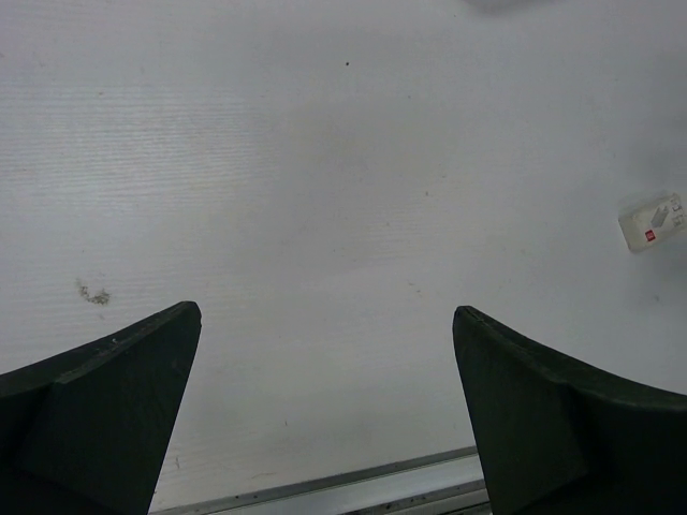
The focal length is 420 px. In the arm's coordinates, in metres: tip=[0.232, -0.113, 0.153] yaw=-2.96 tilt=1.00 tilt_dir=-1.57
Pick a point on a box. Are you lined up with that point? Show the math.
Box: pixel (654, 221)
Going straight down, the gripper lands at: (275, 306)
Gap right in the image ≈ 0.313 m
Gap up in the image ≈ 0.073 m
Image right, in the arm's axes = (cos(yaw), sin(yaw)) = (cos(-2.96), sin(-2.96)) = (-0.984, -0.181)
Image up, in the arm's axes = (-sin(yaw), cos(yaw)) = (0.181, -0.984)
Move = gap right · image right + gap up · image up = 0.313 · (-0.984, -0.181) + 0.073 · (0.181, -0.984) = (-0.295, -0.128) m
New position = tip + move = (0.232, -0.113) + (-0.295, -0.128) = (-0.063, -0.241) m
Distance to move = √((-0.295)² + (-0.128)²) = 0.322 m
Lined up (within 0.02 m)? 0.322 ≥ 0.02, so no
